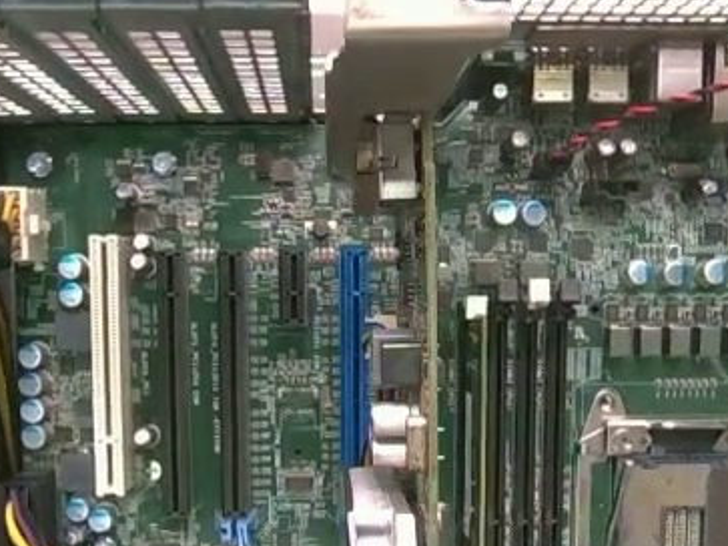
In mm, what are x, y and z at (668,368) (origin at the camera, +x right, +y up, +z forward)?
(107, -34, 278)

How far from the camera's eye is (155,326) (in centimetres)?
26.9

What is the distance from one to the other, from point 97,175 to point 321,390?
106mm

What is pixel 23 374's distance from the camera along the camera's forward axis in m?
0.26

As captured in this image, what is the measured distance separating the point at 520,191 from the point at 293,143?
7.9 cm

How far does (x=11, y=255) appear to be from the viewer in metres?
0.23

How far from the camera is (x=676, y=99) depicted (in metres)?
0.23

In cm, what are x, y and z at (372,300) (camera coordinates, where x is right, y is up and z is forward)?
(0.3, -1.0, 27.3)

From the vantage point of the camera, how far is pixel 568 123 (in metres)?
0.28

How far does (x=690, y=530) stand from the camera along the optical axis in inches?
10.87

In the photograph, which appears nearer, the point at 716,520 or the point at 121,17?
the point at 121,17

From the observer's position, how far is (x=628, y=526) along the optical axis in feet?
0.90

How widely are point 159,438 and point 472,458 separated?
10.9 cm

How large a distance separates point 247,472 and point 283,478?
0.01 meters

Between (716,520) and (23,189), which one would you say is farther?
(716,520)

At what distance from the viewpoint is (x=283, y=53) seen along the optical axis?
198 mm

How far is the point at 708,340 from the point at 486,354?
0.252ft

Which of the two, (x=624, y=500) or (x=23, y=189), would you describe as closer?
(x=23, y=189)

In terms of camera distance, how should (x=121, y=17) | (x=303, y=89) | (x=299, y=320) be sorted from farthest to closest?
(x=299, y=320)
(x=303, y=89)
(x=121, y=17)

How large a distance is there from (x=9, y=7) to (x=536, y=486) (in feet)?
0.71

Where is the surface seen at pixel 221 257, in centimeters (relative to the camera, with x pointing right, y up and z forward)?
(-4.7, 0.5, 26.1)

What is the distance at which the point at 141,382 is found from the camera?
269mm

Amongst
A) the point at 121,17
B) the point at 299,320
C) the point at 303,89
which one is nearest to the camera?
the point at 121,17
